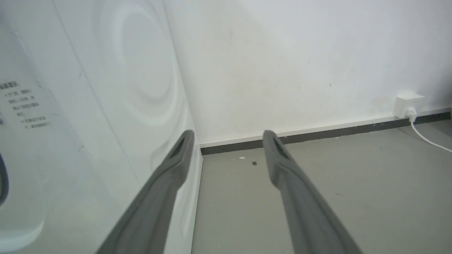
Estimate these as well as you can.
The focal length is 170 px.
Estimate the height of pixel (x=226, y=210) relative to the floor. ~0.0 cm.
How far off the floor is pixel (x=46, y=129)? ~45.1 cm.
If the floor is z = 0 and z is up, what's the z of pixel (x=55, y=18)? ~54.5 cm.
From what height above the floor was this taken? ~50.9 cm.
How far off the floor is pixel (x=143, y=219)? ~45.7 cm.
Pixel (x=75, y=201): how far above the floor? ~35.0 cm.
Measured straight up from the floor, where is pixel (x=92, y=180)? ~38.1 cm.
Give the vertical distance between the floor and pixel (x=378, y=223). ~0.0 cm.
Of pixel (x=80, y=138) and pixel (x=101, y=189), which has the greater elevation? Pixel (x=80, y=138).
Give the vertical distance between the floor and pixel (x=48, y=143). ~43.6 cm.
